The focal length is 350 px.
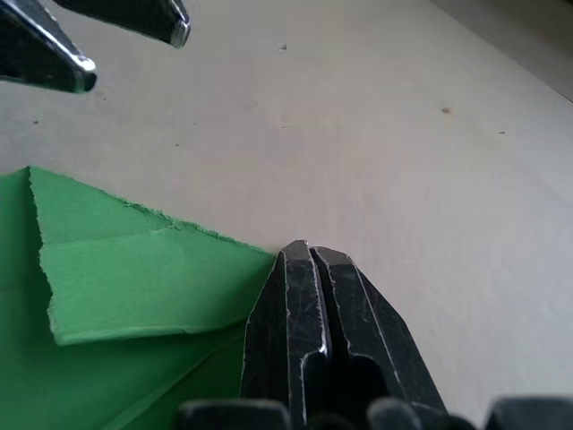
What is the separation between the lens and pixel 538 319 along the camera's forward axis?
0.10m

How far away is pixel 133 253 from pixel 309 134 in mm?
76

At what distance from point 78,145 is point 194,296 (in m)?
0.07

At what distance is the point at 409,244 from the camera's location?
0.368 ft

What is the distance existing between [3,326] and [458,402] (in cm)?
11.3

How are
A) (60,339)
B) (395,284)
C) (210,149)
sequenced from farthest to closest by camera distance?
(210,149) > (395,284) > (60,339)

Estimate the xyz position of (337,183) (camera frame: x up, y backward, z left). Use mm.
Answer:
(10, -124, -18)

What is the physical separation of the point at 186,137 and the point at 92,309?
2.65 inches

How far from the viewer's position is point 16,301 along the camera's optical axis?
3.42 inches

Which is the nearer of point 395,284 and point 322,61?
point 395,284

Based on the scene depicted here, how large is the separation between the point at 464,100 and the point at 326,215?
0.303 feet

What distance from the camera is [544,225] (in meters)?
0.12

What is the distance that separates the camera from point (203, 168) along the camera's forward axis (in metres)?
0.12

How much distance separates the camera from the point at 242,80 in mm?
148

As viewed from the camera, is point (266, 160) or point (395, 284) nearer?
point (395, 284)

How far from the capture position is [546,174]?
0.14m

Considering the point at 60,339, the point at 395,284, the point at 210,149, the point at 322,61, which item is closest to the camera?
the point at 60,339

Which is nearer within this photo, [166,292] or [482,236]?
[166,292]

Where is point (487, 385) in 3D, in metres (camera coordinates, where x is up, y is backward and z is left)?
(-0.045, -0.090, -0.052)

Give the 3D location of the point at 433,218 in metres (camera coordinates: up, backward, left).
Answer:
(-0.002, -0.118, -0.050)

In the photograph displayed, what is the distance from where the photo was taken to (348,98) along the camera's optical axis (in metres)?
0.15

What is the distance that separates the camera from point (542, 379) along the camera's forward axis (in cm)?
9.3

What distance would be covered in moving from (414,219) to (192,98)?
0.10m
